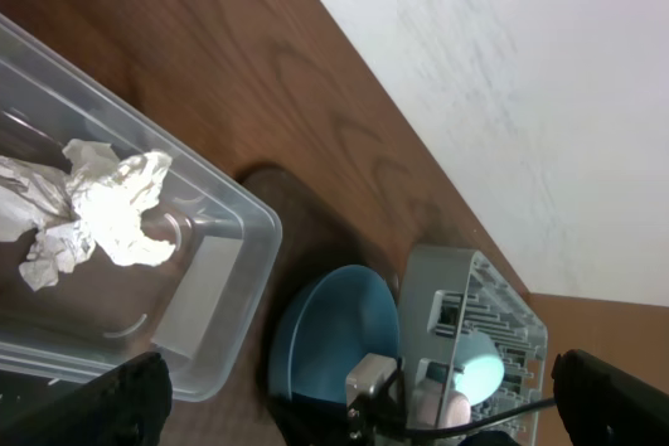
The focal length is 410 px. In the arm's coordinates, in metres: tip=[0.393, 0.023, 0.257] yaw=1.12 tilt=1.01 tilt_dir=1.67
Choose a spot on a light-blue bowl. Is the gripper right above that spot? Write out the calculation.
Light-blue bowl: at (338, 325)
Spot straight below the gripper: (17, 278)
Offset right in the image ≈ 0.300 m
Offset up in the image ≈ -0.080 m
Image right, in the arm's axes = (cos(yaw), sin(yaw)) = (cos(1.12), sin(1.12)) = (0.436, 0.900)
Image up, in the arm's axes = (-sin(yaw), cos(yaw)) = (-0.900, 0.436)
Move = offset right * image right + offset up * image up = 0.300 * (0.436, 0.900) + (-0.080) * (-0.900, 0.436) = (0.203, 0.235) m
New position = tip + move = (0.393, 0.023) + (0.203, 0.235) = (0.596, 0.258) m
Length of the move = sqrt(0.203^2 + 0.235^2) = 0.311 m
Lined up (within 0.02 m)? 0.311 >= 0.02, so no
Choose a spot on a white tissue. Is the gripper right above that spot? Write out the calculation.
White tissue: at (17, 195)
Spot straight below the gripper: (17, 278)
Offset right in the image ≈ -0.010 m
Offset up in the image ≈ 0.050 m
Image right, in the arm's axes = (cos(yaw), sin(yaw)) = (cos(1.12), sin(1.12)) = (0.436, 0.900)
Image up, in the arm's axes = (-sin(yaw), cos(yaw)) = (-0.900, 0.436)
Move = offset right * image right + offset up * image up = -0.010 * (0.436, 0.900) + 0.050 * (-0.900, 0.436) = (-0.049, 0.013) m
New position = tip + move = (0.393, 0.023) + (-0.049, 0.013) = (0.344, 0.036) m
Length of the move = sqrt((-0.049)^2 + 0.013^2) = 0.051 m
Lined up (within 0.02 m)? 0.051 >= 0.02, so no
